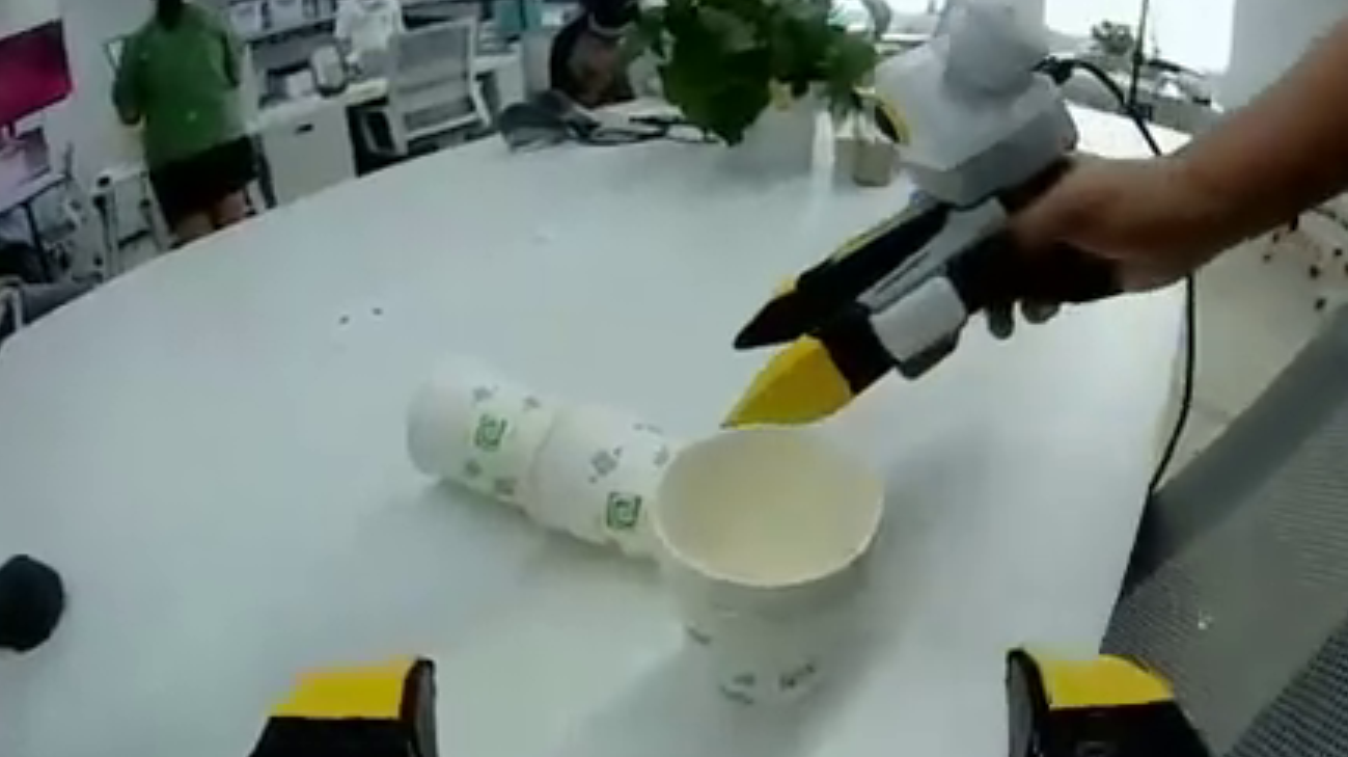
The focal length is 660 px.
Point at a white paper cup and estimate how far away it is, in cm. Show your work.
Position in the image: (599, 465)
Opposite edges: (585, 538), (620, 415)
Span in pixels = sqrt((620 - 585)^2 + (538 - 415)^2) = 128 px
True span ≈ 6.0 cm
Depth = focal length * true span / span in pixels = 660 * 6.0 / 128 = 30.9 cm
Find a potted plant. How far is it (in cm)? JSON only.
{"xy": [745, 51], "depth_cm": 73.4}
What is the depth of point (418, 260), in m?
0.67
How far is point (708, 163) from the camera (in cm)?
95.0
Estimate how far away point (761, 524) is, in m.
0.23
